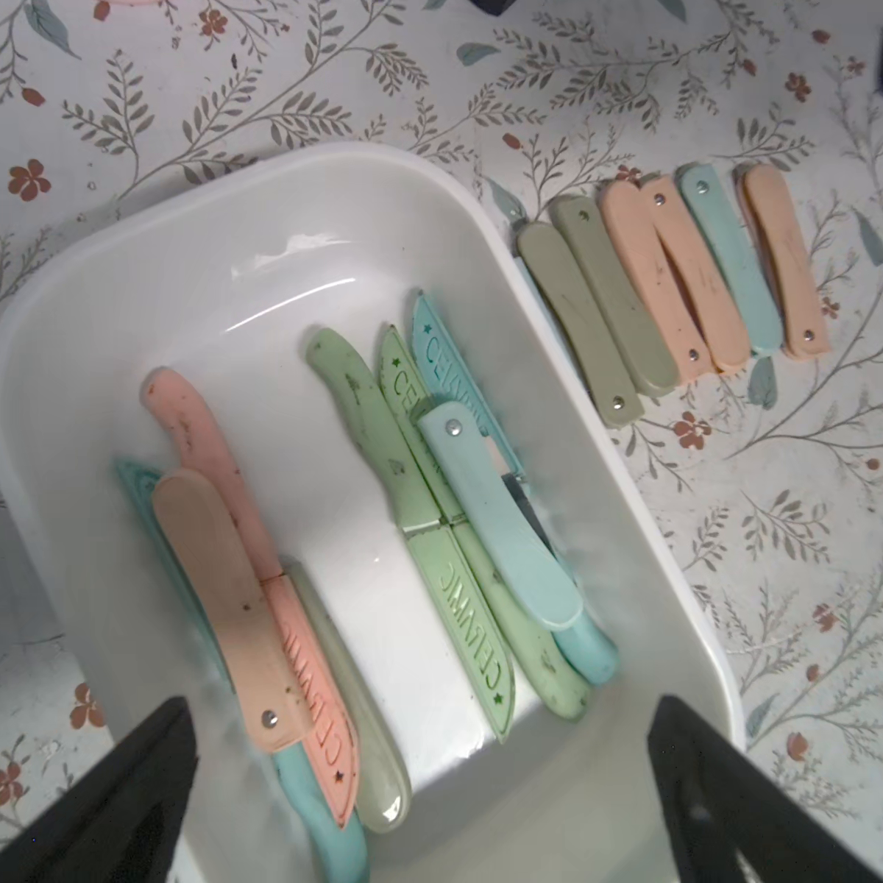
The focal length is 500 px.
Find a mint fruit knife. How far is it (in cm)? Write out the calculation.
Position in the image: (372, 427)
Edges: (321, 329), (512, 712)
Span in pixels = √((512 - 321)² + (712 - 329)²) = 428 px
Physical span ≈ 16.8 cm
Depth = focal length · physical span / span in pixels = 500 · 16.8 / 428 = 19.6 cm
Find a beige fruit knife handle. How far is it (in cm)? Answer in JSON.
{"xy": [196, 522], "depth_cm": 18.2}
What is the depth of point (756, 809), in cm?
6.7
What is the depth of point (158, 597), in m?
0.174
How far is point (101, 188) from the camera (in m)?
0.214
